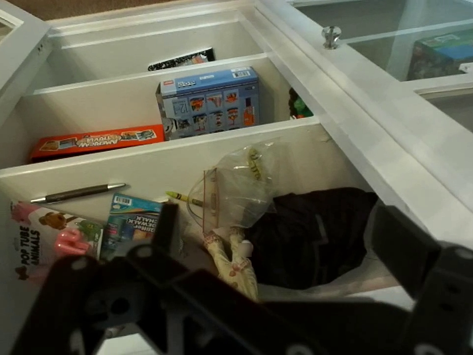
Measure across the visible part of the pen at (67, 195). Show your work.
Real size ~ 14.1 cm
Edges: (30, 203), (125, 183)
Apparent size = sqrt((125 - 30)**2 + (203 - 183)**2) = 97 px
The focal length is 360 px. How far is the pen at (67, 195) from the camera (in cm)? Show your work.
Depth = focal length * real size / apparent size = 360 * 14.1 / 97 = 52.3 cm
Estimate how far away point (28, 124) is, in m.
0.757
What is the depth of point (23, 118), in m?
0.745
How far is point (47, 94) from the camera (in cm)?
72.7
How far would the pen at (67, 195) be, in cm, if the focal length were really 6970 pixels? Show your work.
Depth = focal length * real size / apparent size = 6970 * 14.1 / 97 = 1013.2 cm
